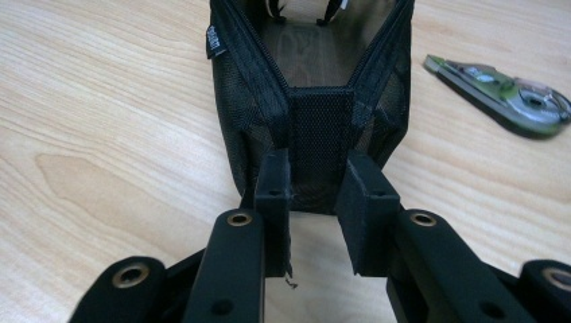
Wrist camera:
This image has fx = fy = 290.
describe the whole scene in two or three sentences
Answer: A black mesh pouch sits open on a pale wood-grain tabletop, with a small dark tag on its left side. A translucent greenish-grey dispenser, probably correction tape, lies to the right of it. The gripper's two black jaws come in from the bottom, apart from each other and at the near side of the pouch.
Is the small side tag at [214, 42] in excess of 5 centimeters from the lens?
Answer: Yes
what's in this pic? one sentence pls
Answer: An open black mesh pouch on a light wood-grain surface, with black gripper jaws in front of it and what looks like a correction tape dispenser to the right.
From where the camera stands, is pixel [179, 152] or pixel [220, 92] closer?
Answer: Pixel [220, 92]
